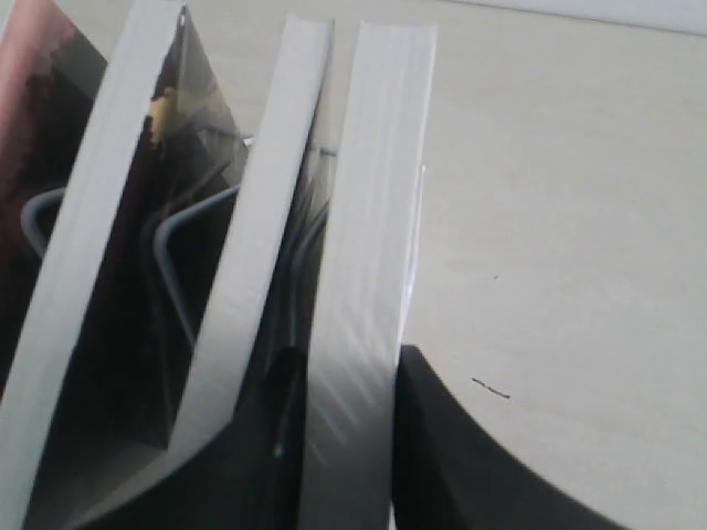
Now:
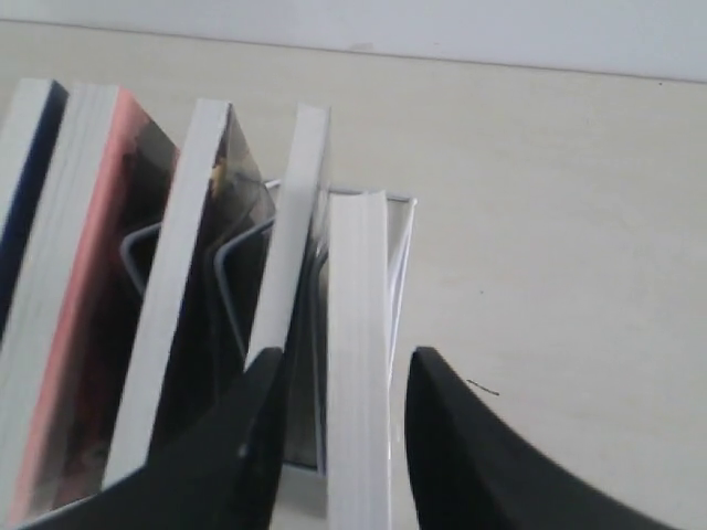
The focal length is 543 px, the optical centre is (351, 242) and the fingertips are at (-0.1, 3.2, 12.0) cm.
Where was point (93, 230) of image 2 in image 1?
out of view
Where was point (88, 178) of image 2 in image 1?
out of view
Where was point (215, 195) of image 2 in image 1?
[157, 142]
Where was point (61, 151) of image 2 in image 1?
out of view
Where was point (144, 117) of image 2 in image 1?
[66, 25]
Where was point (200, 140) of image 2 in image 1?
[136, 57]
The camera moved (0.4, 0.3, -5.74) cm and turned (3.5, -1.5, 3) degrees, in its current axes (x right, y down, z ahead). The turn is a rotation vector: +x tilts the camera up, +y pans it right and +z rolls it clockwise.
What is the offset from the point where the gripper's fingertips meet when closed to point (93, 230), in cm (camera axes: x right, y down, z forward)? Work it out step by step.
In image 1: out of view, so can't triangulate
Depth: about 18.6 cm
Right of the camera = (x - centre x) * depth / focal length = (93 - 351) * 18.6 / 543 = -8.8 cm
Down from the camera = (y - centre y) * depth / focal length = (230 - 242) * 18.6 / 543 = -0.4 cm
From the fingertips = (right, down, depth) - fingertips = (-8.8, -0.4, 18.6) - (-0.1, 3.2, 12.0) = (-8.7, -3.6, 6.6) cm
Between the fingers? no
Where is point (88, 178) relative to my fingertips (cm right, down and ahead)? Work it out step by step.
In image 1: out of view, so can't triangulate
Depth: about 18.4 cm
Right of the camera = (x - centre x) * depth / focal length = (88 - 351) * 18.4 / 543 = -8.9 cm
Down from the camera = (y - centre y) * depth / focal length = (178 - 242) * 18.4 / 543 = -2.2 cm
From the fingertips = (right, down, depth) - fingertips = (-8.9, -2.2, 18.4) - (-0.1, 3.2, 12.0) = (-8.8, -5.4, 6.4) cm
Between the fingers? no
